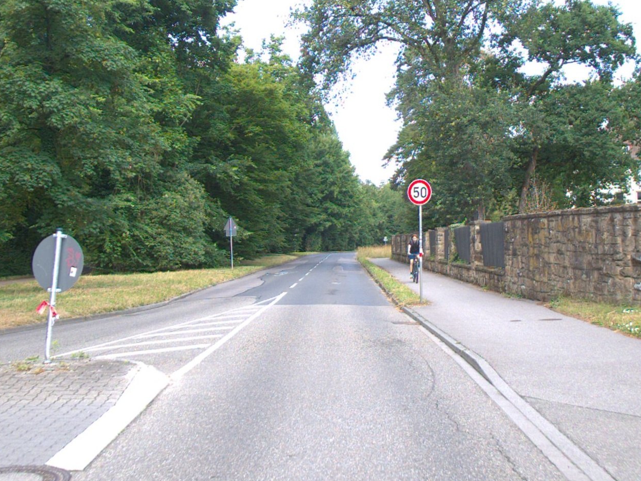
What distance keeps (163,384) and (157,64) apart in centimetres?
3554

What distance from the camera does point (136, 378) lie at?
26.6 ft

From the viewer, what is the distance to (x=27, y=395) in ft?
25.2

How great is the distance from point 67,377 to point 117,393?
30.8 inches

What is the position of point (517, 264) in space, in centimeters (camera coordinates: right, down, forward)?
(507, 58, 2112)

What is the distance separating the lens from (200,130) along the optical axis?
5348 centimetres

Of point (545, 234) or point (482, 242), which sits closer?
point (545, 234)

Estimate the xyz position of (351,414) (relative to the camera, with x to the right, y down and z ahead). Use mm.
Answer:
(256, 1379, 6935)

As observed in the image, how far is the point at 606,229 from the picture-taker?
53.7 ft

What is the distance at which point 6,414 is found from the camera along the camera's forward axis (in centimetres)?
704

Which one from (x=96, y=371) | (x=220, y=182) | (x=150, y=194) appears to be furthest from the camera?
(x=220, y=182)

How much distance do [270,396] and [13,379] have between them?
257 centimetres

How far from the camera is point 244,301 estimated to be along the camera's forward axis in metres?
22.0

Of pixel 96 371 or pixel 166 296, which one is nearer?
pixel 96 371

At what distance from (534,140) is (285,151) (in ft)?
54.4

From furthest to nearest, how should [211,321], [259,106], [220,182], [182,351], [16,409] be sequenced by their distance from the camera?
[259,106], [220,182], [211,321], [182,351], [16,409]

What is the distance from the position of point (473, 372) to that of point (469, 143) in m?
39.3

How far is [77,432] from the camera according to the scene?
6.39m

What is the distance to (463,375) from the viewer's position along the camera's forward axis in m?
8.98

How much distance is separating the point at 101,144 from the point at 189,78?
24009 mm

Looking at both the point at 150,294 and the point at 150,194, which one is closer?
the point at 150,294

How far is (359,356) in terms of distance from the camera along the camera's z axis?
10462mm

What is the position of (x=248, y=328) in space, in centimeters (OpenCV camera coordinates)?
(-124, 144, 1424)
